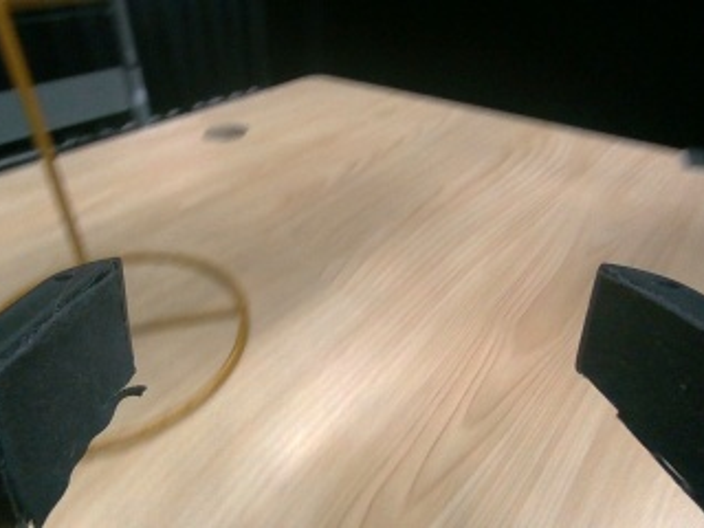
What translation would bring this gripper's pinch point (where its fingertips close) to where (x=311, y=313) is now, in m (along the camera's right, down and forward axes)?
(-0.024, 0.022, 0.173)

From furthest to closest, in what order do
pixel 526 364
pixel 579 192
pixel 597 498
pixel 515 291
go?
pixel 579 192 > pixel 515 291 > pixel 526 364 > pixel 597 498

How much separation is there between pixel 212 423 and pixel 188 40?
8.147 ft

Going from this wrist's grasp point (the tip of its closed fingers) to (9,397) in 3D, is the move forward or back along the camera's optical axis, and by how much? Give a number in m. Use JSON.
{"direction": "back", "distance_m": 0.058}

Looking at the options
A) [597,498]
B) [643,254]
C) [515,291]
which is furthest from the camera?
[643,254]

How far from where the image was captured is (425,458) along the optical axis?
0.692ft

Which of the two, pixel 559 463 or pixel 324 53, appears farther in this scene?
pixel 324 53

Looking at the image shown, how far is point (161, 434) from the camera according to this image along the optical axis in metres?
0.21

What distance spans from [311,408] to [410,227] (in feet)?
0.61

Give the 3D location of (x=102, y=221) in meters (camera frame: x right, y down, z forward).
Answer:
(-0.203, -0.035, 0.370)

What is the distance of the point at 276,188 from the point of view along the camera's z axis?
423 mm

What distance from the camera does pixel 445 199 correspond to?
414 mm

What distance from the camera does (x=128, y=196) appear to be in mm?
404

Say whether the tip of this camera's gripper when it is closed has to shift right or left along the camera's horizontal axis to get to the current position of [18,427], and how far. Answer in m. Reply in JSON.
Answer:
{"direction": "left", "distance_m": 0.042}

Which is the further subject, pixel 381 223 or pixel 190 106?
pixel 190 106

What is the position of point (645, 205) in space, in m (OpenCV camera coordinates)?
(0.239, -0.048, 0.411)

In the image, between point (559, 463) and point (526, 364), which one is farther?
point (526, 364)

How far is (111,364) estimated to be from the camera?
8.0 centimetres

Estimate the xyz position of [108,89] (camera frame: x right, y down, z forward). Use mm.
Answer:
(-873, -629, 1638)

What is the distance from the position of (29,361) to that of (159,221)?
0.34 metres

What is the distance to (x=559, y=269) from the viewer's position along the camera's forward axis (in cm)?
33.3

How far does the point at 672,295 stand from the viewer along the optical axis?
0.08 meters

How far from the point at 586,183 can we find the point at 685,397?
1.347 feet

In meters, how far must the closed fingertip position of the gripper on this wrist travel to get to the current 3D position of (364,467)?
0.12

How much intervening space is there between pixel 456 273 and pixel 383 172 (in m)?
0.16

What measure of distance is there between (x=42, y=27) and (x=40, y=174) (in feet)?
5.59

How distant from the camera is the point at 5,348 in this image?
2.23 inches
